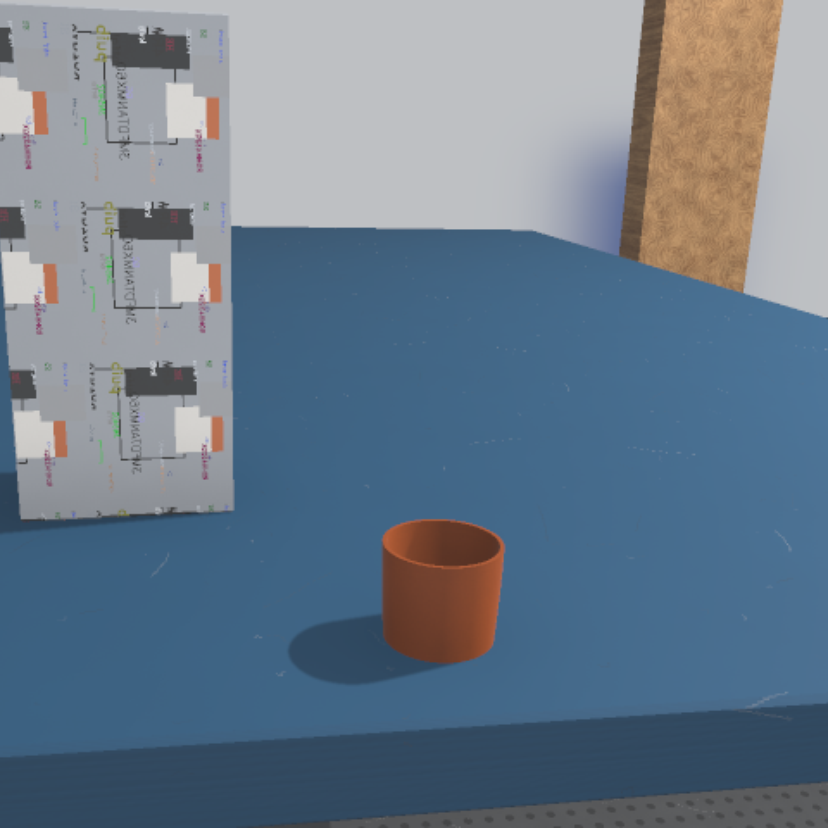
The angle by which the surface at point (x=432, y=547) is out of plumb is 2 deg.
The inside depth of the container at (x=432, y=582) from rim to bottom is 0.9 inches.
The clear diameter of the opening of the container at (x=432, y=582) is 1.3 inches.
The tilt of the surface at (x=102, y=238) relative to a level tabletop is 90 deg.
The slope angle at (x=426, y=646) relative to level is 87 deg.
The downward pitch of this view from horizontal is 16 deg.
